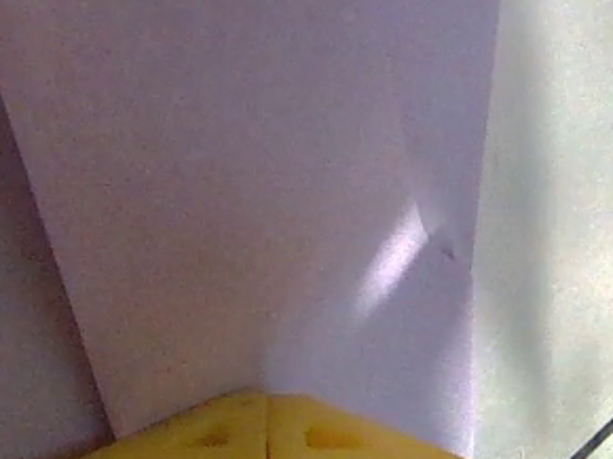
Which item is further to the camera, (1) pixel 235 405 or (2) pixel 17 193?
(1) pixel 235 405

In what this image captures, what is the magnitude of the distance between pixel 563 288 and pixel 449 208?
0.042m

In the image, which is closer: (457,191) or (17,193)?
(17,193)

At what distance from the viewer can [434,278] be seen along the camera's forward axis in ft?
0.380

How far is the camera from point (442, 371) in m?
0.124

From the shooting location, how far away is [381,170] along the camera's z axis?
101 millimetres

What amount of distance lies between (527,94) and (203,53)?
6.0 centimetres

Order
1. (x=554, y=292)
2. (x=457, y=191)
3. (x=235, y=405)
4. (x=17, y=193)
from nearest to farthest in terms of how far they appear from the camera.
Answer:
(x=17, y=193) → (x=235, y=405) → (x=457, y=191) → (x=554, y=292)

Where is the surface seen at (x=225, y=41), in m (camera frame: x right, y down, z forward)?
(-0.008, -0.018, 0.078)

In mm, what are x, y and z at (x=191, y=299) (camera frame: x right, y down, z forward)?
(-12, 7, 85)

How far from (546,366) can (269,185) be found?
3.19 inches

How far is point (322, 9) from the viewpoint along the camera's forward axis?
86mm

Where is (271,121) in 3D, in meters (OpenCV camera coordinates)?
(-0.004, -0.011, 0.086)

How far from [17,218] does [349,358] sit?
51 mm

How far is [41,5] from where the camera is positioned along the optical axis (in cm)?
6.4

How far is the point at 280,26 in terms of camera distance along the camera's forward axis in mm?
82

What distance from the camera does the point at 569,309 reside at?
0.150m

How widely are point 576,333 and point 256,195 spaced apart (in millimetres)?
88

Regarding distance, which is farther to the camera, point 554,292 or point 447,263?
point 554,292

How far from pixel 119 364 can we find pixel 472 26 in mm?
60

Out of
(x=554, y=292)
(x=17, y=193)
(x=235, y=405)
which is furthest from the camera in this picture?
(x=554, y=292)

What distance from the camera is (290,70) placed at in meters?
0.086

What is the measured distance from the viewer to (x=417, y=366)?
0.119 m
